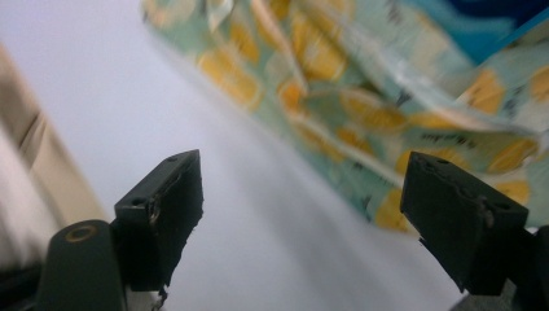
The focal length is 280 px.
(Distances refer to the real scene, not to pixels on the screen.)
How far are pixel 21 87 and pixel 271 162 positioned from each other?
0.816 feet

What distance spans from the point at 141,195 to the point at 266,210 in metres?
0.14

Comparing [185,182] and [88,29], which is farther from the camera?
[88,29]

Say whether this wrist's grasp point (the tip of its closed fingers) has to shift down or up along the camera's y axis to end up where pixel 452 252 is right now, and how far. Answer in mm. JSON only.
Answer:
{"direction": "down", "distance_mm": 19}

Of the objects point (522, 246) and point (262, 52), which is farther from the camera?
point (262, 52)

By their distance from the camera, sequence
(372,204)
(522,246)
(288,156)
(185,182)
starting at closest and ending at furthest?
(522,246)
(185,182)
(372,204)
(288,156)

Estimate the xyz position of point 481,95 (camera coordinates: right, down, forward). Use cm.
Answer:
(8.8, -2.5, 11.8)

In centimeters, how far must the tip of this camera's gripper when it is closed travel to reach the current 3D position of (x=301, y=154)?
8.0

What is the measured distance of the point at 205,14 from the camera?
0.19 metres

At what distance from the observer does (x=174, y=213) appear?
7.7 centimetres

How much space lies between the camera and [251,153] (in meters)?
0.21

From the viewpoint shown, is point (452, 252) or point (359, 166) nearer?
point (452, 252)

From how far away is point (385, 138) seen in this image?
18.7 centimetres

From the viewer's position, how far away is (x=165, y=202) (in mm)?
72

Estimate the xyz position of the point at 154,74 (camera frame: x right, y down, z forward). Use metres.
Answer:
(-0.092, -0.062, 0.216)

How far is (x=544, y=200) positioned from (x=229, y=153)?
0.634 feet

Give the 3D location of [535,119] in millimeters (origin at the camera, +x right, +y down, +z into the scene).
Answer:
(116, -16, 124)

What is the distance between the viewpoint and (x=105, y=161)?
0.20 meters

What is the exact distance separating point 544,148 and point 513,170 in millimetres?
26

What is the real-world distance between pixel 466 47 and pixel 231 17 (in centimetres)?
13.6

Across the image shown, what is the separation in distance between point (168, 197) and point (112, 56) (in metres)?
0.20

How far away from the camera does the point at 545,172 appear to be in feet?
0.55

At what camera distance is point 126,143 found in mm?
206

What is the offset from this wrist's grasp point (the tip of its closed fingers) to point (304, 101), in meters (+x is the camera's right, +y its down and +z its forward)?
(0.011, -0.041, 0.070)

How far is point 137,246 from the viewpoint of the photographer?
0.216 feet

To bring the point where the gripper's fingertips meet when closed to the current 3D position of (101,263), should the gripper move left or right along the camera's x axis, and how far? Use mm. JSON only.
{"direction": "left", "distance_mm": 42}

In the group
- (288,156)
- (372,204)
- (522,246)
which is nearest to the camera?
(522,246)
